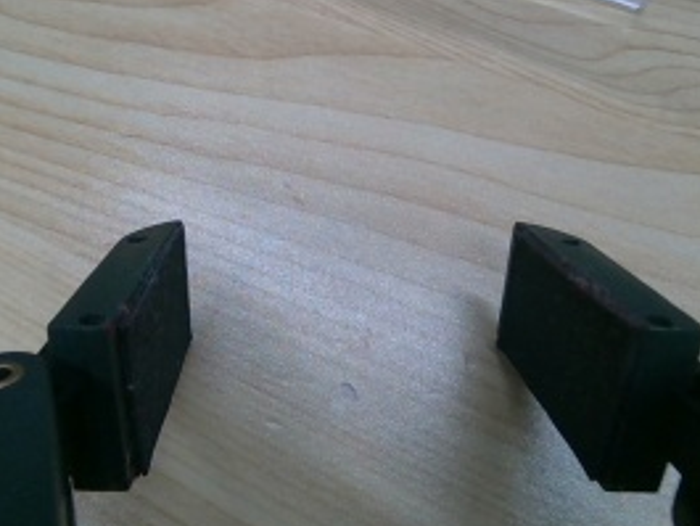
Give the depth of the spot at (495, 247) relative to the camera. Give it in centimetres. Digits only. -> 11.8
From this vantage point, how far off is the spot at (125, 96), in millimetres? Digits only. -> 130
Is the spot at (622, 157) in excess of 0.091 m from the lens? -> yes
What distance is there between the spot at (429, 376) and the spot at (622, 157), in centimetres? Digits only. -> 6.9
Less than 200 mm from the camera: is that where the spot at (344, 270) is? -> yes
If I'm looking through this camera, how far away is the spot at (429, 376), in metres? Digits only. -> 0.104
